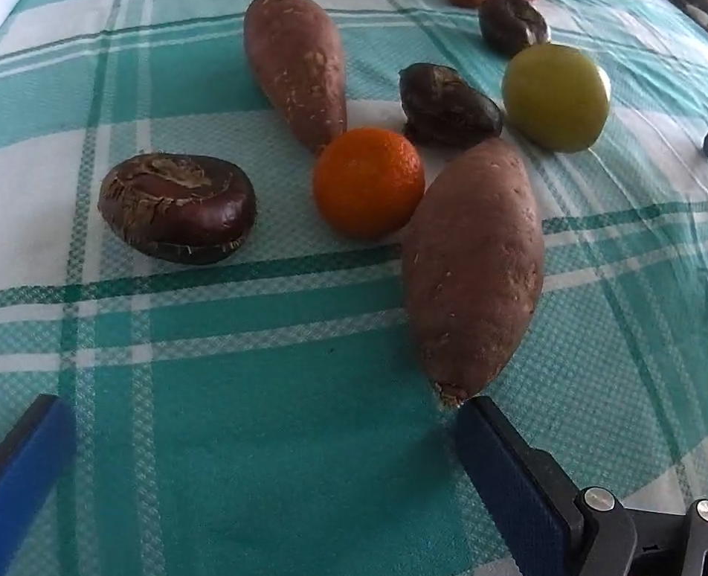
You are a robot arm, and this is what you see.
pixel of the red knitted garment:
Not in view
which farther the teal-and-white plaid cloth at (x=236, y=410) vs the point at (x=552, y=545):
The teal-and-white plaid cloth at (x=236, y=410)
measured distance the point at (x=191, y=388) to the point at (x=153, y=344):
17 millimeters
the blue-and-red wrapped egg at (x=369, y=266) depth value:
Blue-and-red wrapped egg not found
